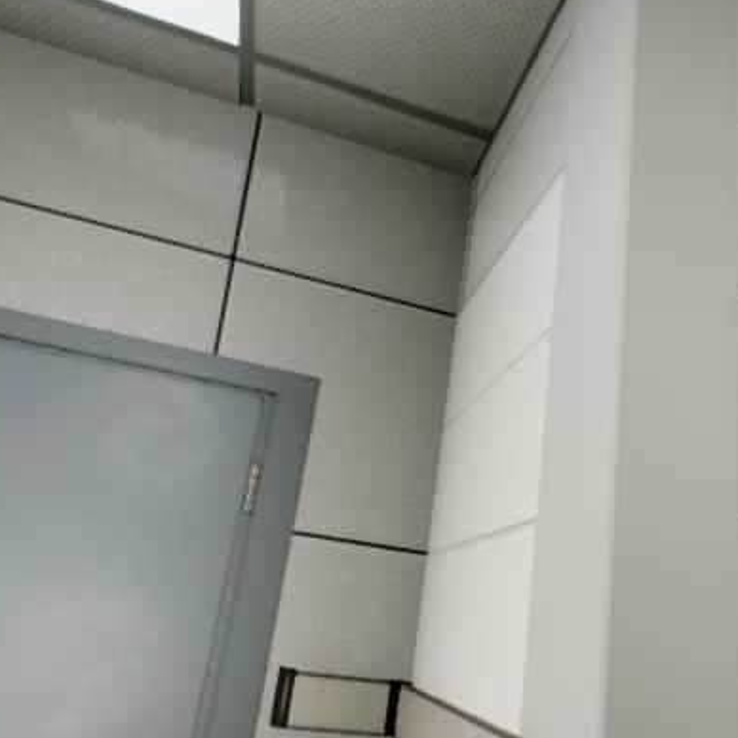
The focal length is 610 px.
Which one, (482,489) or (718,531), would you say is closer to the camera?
(718,531)

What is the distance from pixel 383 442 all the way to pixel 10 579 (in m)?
1.29

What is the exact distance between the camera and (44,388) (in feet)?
7.15

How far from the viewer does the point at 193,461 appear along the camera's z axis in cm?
217

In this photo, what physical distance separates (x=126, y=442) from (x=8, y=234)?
857mm

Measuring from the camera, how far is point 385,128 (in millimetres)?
2711

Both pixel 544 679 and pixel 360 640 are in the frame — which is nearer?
pixel 544 679

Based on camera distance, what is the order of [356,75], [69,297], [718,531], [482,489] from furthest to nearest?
[356,75]
[69,297]
[482,489]
[718,531]

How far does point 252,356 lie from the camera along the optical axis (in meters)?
2.37

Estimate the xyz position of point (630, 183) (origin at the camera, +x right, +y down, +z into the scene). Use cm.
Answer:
(55, -38, 129)

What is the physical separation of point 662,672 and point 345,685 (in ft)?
4.22

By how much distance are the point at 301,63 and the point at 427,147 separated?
582 millimetres

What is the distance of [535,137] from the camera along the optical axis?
208 centimetres

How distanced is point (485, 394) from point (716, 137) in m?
0.91

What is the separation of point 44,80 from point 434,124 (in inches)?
58.4

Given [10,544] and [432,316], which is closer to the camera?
[10,544]

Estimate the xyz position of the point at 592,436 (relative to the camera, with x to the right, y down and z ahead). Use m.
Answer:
(0.43, 0.13, 1.13)

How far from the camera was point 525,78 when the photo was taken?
2375 millimetres

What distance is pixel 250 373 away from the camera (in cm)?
232

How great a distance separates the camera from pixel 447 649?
172 cm

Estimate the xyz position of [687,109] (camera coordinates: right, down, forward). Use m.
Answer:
(0.72, -0.57, 1.40)

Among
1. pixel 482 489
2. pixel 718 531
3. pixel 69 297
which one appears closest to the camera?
pixel 718 531

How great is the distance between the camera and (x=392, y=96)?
2558mm
